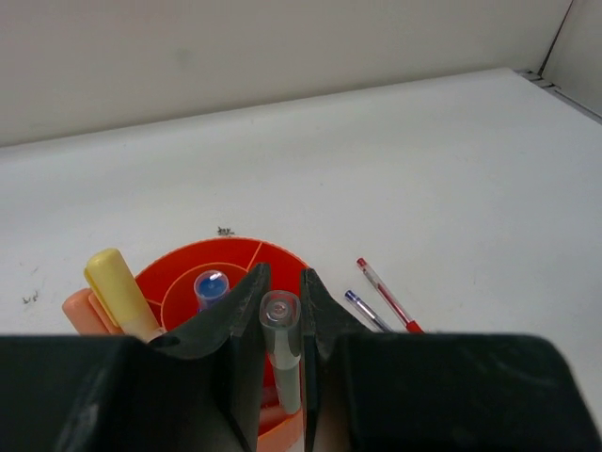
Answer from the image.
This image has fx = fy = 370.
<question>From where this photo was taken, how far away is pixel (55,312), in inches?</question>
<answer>13 inches</answer>
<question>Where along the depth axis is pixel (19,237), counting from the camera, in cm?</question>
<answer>40 centimeters</answer>
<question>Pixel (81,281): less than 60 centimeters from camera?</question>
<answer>yes</answer>
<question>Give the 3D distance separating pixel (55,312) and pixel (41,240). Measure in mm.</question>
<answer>103 millimeters</answer>
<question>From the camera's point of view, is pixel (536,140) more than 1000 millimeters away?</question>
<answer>no</answer>
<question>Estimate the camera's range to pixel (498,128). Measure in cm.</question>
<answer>56 centimeters</answer>
